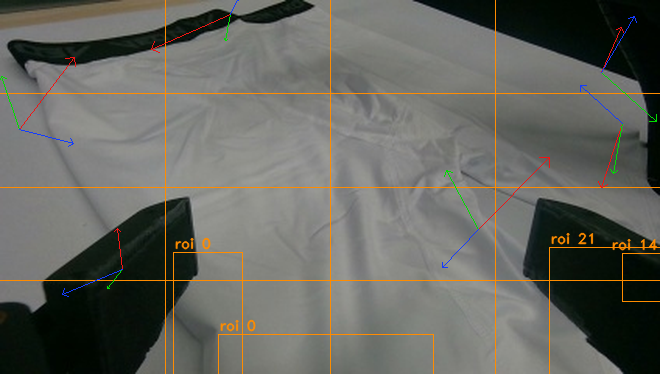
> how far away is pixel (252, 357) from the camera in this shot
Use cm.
13.9
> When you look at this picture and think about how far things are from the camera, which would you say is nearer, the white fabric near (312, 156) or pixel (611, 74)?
white fabric near (312, 156)
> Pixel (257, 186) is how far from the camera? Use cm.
20.9
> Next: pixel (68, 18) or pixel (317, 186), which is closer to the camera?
pixel (317, 186)
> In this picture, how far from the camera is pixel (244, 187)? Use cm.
20.6
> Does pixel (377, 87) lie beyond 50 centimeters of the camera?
No
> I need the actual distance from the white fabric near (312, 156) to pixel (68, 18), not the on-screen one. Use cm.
36.4
